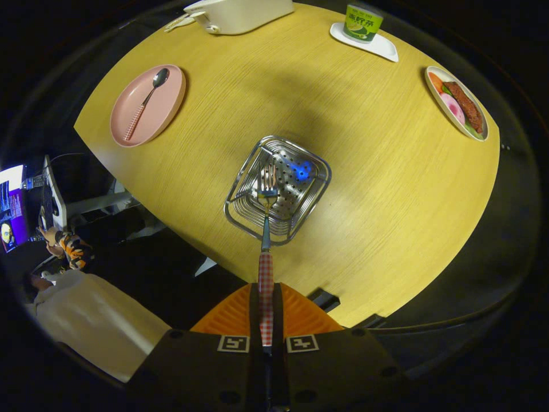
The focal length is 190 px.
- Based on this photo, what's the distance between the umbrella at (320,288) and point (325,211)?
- This photo doesn't show any umbrella.
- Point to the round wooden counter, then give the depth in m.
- (384,189), 0.244 meters
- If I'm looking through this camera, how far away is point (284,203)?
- ~0.259 meters
